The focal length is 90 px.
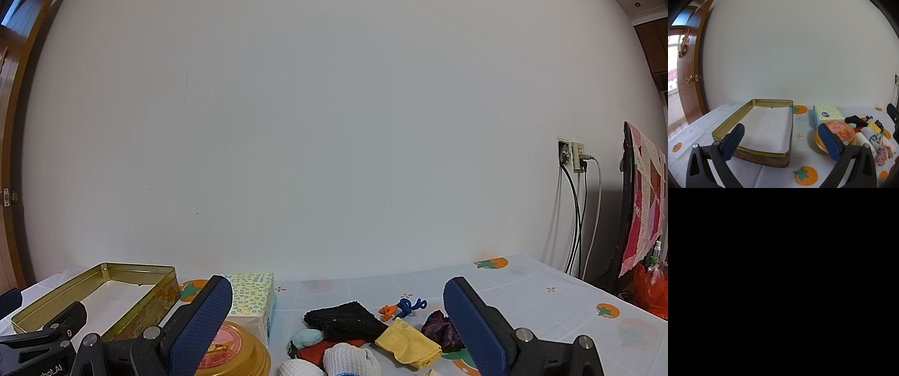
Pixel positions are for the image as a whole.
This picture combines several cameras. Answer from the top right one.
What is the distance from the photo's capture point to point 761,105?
413 mm

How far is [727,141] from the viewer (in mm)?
66

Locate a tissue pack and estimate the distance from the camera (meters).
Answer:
[827,113], 0.258 meters

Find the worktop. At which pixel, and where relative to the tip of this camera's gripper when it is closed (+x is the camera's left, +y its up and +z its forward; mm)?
(769, 173), offset (23, -107, -8)

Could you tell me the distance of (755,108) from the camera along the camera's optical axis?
0.39 metres

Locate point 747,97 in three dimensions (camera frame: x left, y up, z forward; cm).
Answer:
(20.5, 1.0, 50.0)

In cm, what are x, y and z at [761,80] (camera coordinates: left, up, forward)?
(10.7, 9.9, 45.0)

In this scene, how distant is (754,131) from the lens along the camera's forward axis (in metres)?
0.25

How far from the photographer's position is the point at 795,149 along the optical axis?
7.46 inches

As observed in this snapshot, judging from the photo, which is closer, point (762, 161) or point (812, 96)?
point (762, 161)

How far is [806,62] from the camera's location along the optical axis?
1.232ft

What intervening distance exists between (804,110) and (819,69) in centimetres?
20.8

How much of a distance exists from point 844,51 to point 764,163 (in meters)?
0.53

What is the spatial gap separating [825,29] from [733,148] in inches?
20.42

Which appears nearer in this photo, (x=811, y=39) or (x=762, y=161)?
(x=762, y=161)

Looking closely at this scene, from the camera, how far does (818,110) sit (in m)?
0.28

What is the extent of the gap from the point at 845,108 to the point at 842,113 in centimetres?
8.1

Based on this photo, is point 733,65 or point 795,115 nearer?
point 795,115

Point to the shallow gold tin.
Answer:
(753, 149)

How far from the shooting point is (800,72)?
15.69 inches
